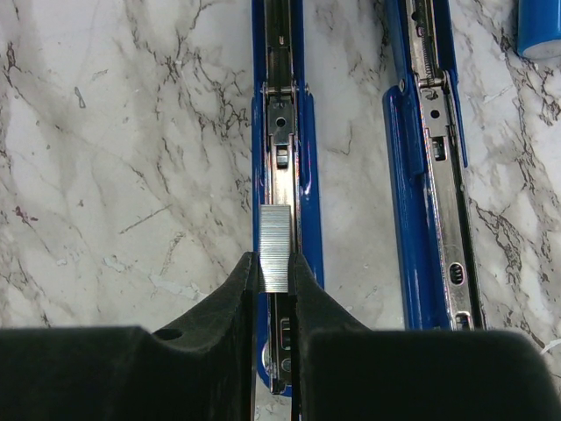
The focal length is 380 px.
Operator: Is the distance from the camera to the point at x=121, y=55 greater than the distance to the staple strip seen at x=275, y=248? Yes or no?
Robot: yes
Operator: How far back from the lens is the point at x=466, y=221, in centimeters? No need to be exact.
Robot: 16 cm
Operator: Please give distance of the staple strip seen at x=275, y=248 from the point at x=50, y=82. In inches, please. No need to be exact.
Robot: 6 in
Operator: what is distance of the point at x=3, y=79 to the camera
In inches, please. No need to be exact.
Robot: 8 in
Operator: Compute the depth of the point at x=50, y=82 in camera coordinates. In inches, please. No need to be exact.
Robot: 8 in
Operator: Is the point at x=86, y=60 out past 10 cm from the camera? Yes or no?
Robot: yes
